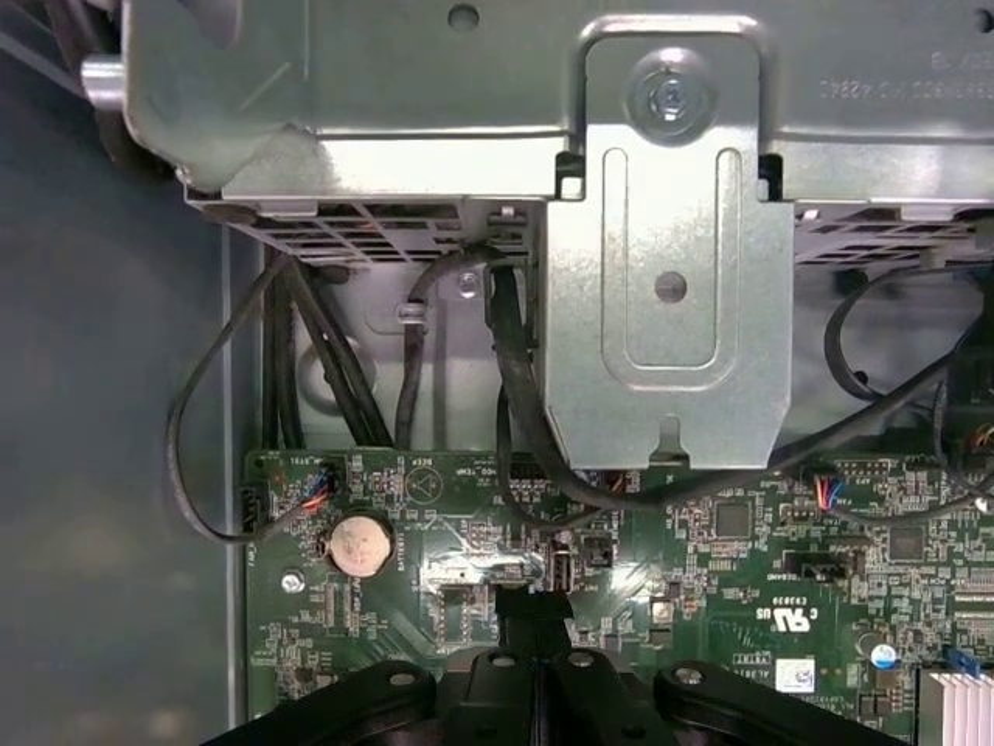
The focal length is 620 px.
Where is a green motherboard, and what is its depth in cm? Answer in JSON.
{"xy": [747, 582], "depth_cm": 20.5}
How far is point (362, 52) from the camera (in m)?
0.12
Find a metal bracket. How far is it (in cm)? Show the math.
Pixel: (668, 272)
Opposite edges: (549, 243), (791, 243)
Span in the image = 791 − 549 = 242 px
Real span ≈ 4.7 cm
Depth = focal length × real span / span in the image = 620 × 4.7 / 242 = 12.0 cm
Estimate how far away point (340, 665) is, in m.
0.21
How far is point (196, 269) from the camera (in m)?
0.18
